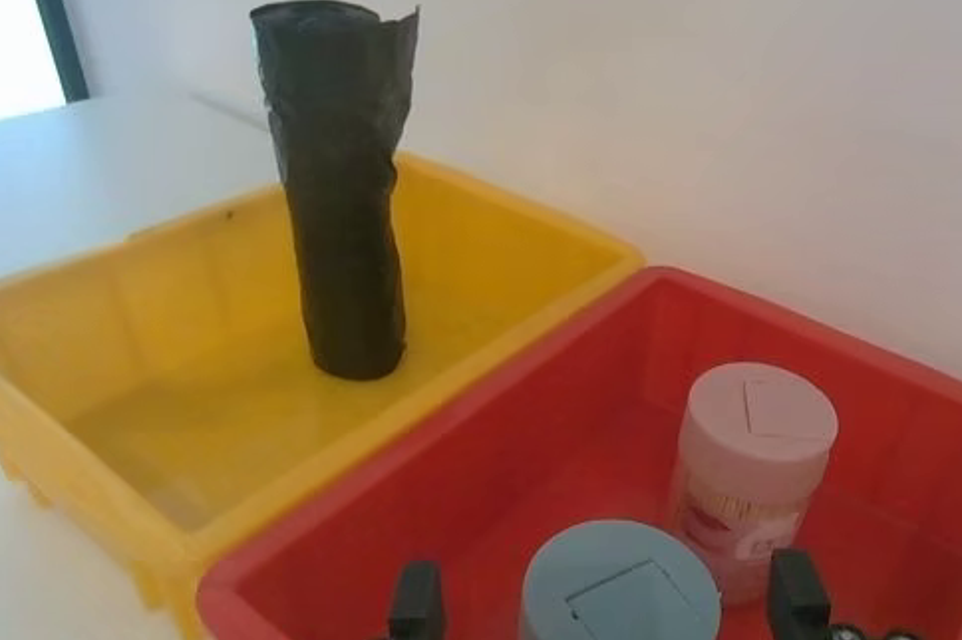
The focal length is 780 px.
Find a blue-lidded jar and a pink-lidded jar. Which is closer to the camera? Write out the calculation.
Blue-lidded jar: pixel (617, 611), depth: about 18.8 cm
Pink-lidded jar: pixel (752, 452), depth: about 24.0 cm
Compare the depths: 18.8 < 24.0
Answer: blue-lidded jar
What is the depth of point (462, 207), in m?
0.40
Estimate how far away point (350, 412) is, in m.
0.36
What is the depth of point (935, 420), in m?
0.30
